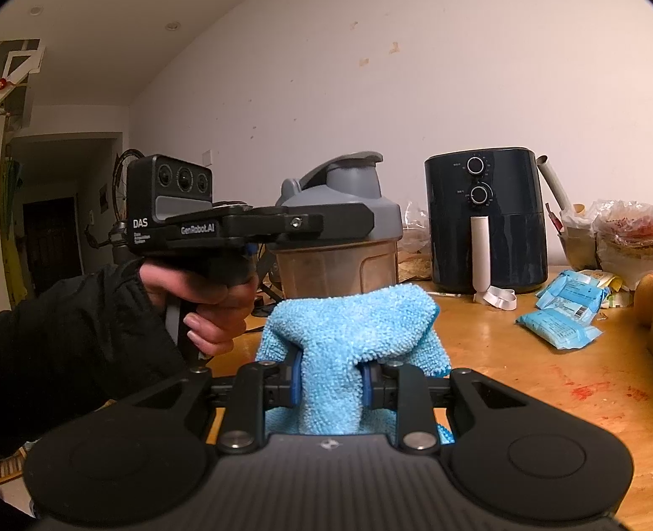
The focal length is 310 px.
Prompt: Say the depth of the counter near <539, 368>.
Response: 10.4 inches

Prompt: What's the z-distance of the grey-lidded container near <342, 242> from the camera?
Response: 6.8 inches

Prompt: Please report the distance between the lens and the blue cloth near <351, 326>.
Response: 4.3 inches

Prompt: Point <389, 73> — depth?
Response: 39.8 inches

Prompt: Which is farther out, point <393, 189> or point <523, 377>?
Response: point <393, 189>

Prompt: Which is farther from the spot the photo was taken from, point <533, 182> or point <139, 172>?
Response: point <533, 182>

